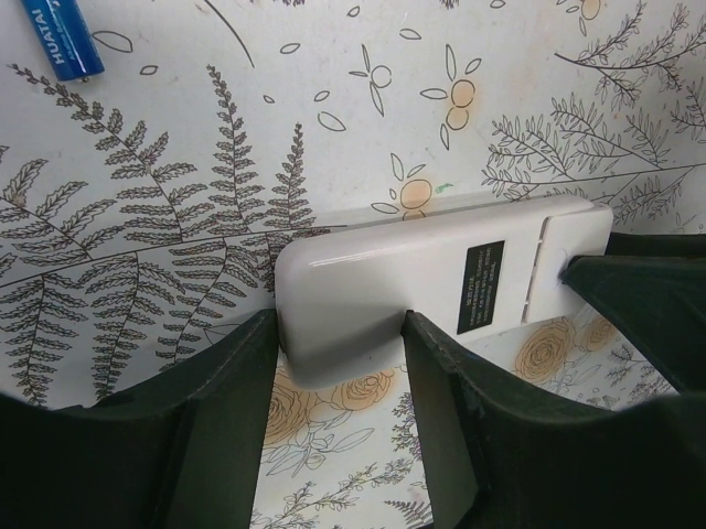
At what distance from the camera does the remote control at [386, 281] appear? (in millimeters)
Answer: About 139 millimeters.
is the spot at [190, 338] more distant from the lens than the spot at [659, 139]
Answer: Nope.
How far is the spot at [699, 302] away from the remote control at [386, 281]? (in millimeters)
Answer: About 111 millimeters.
The blue battery at [63, 39] — depth? (in millimeters)
Answer: About 91 millimeters.
How far is the blue battery at [63, 39] located from the spot at [190, 338]? (in millimeters)
Answer: About 88 millimeters.
Please tell me the depth of the spot at [53, 78] as seen from the camera. (in millimeters)
Answer: About 100 millimeters.
